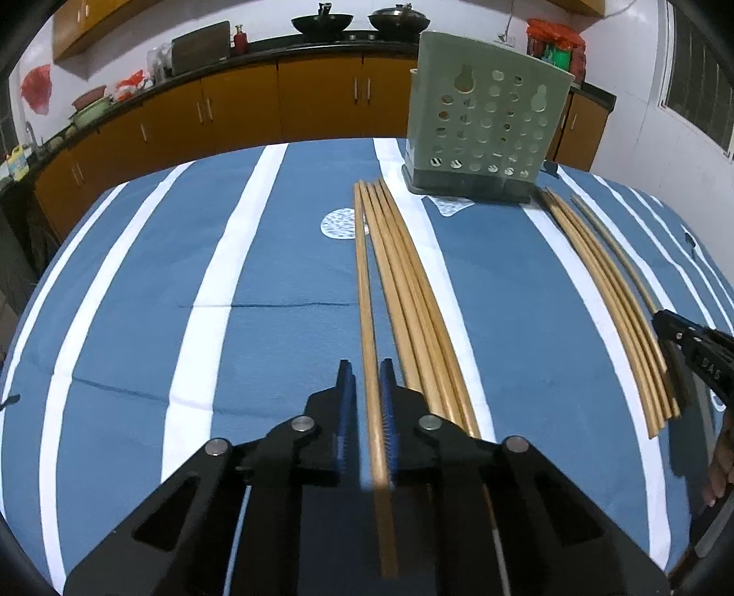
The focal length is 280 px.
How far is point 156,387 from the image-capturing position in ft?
0.384

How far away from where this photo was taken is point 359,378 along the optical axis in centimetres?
12.9

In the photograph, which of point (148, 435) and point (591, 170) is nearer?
point (148, 435)

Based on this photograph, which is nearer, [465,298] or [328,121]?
[465,298]

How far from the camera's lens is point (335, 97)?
105.0 cm

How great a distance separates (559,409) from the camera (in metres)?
0.114

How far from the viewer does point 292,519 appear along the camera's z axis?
47mm

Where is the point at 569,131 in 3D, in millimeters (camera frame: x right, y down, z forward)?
(1201, -979, 1126)

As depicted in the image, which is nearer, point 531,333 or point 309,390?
point 309,390

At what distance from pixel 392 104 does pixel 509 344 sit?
133.4 centimetres

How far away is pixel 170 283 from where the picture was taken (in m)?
0.162

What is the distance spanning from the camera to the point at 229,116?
40.64 inches

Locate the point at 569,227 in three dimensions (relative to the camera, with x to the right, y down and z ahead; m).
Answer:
(0.190, -0.066, 0.208)

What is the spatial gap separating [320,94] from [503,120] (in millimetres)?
1196

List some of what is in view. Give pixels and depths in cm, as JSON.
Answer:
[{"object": "pale green perforated utensil holder", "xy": [486, 124], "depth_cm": 18.0}]

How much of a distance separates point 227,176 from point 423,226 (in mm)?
210

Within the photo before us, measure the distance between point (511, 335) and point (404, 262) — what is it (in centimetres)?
7.8

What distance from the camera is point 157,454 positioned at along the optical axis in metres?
0.094
